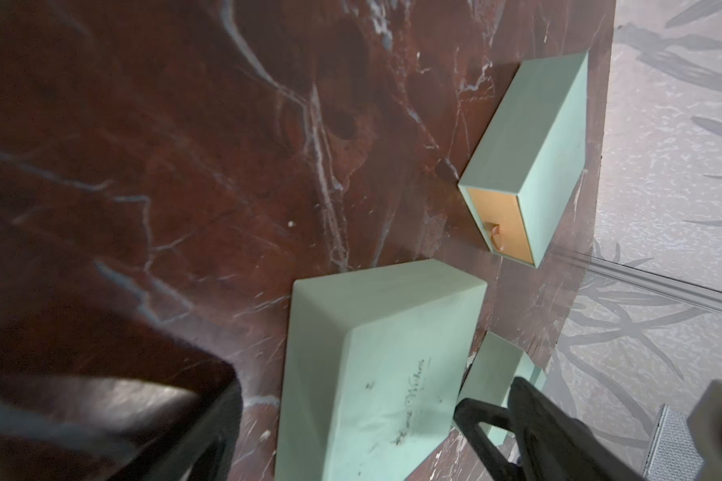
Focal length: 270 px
(1) How far away from the fingertips is the mint-green drawer-style jewelry box at (521, 176)? I need it in inches. Answer in JSON.
Solution: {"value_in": 4.7}
